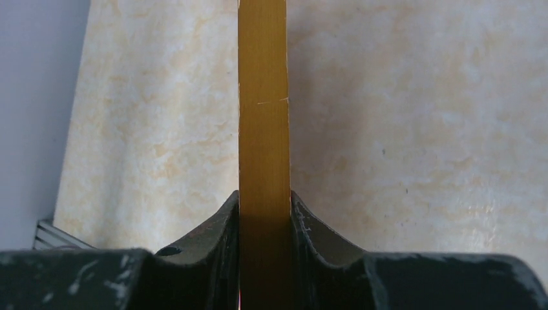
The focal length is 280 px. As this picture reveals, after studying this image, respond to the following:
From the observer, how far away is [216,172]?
477mm

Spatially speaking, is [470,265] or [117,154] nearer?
[470,265]

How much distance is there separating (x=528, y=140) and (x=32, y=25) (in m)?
0.937

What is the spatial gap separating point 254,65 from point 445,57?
330 millimetres

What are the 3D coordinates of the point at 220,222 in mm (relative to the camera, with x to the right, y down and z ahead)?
(-19, 23, 97)

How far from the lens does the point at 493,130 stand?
312 millimetres

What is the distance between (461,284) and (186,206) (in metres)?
0.508

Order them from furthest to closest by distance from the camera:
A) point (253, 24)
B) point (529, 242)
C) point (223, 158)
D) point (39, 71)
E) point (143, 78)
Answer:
point (39, 71) > point (143, 78) > point (223, 158) > point (529, 242) > point (253, 24)

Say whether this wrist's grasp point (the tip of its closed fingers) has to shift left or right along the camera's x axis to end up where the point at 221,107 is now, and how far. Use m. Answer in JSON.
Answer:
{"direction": "left", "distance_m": 0.086}

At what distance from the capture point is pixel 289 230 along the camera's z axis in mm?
109

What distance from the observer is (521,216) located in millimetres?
297

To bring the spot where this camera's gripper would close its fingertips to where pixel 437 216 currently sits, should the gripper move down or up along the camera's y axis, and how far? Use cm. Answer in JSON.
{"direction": "down", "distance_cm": 5.0}

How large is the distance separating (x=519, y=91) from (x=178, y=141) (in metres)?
0.502

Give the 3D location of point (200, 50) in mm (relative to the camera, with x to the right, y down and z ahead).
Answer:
(-137, -197, 513)

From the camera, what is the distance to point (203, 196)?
0.486 metres

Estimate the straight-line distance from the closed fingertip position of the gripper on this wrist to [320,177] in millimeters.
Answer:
258

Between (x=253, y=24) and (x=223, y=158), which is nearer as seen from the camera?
(x=253, y=24)

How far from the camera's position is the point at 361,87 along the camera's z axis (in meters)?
0.380

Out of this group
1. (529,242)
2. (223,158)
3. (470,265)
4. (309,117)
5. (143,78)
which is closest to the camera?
(470,265)

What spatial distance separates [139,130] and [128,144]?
4.3 cm

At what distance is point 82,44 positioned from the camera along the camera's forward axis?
71.2 cm

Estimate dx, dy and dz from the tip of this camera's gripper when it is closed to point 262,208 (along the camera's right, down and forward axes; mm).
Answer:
(-1, 0, -41)

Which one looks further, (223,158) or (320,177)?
(223,158)

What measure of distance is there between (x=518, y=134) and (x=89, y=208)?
771 mm

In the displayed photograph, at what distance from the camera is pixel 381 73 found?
0.370 m

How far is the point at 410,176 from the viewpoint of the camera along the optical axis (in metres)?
0.347

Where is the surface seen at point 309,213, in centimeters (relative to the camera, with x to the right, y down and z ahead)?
(1.3, 2.2, 10.8)
